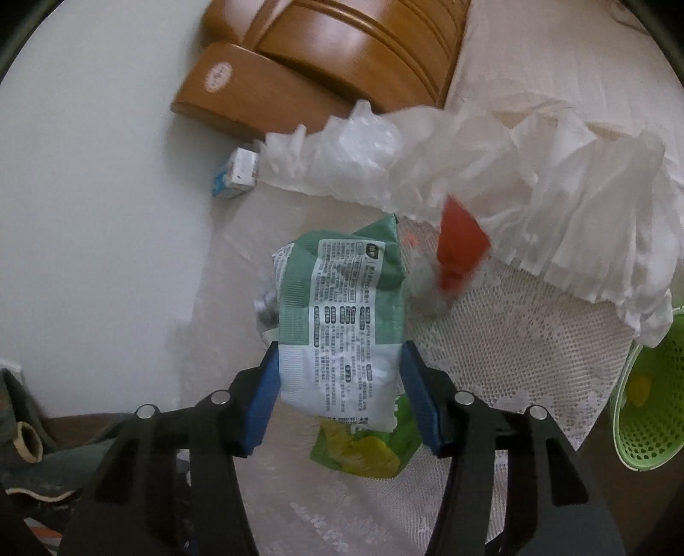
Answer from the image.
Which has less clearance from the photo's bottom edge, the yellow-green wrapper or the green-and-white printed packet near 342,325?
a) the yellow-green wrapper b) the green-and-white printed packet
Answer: a
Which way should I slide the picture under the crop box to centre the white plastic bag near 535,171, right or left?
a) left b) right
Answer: a
